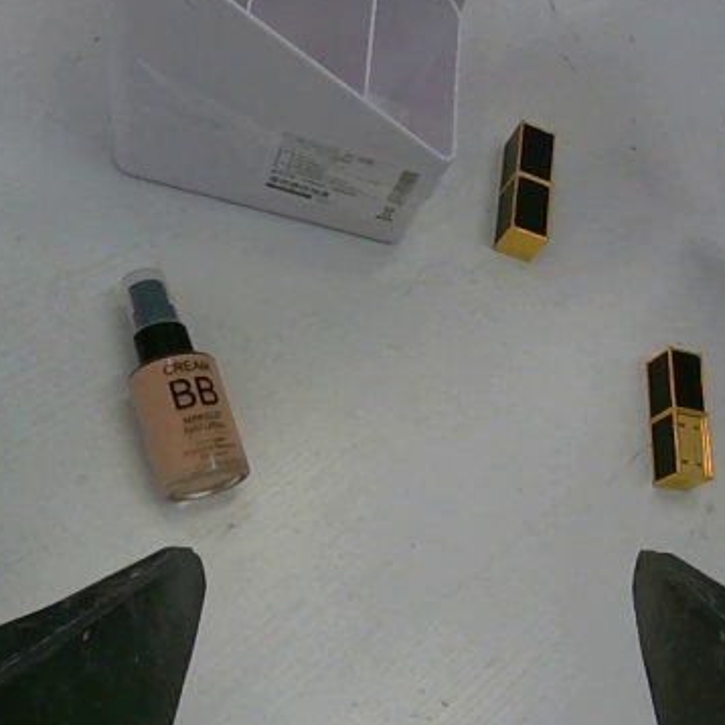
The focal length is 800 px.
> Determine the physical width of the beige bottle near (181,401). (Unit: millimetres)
35 millimetres
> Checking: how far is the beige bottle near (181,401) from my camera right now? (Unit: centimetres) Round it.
31 centimetres
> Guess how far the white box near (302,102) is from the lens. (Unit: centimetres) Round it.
32 centimetres
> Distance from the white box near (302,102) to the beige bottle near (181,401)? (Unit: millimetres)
129 millimetres
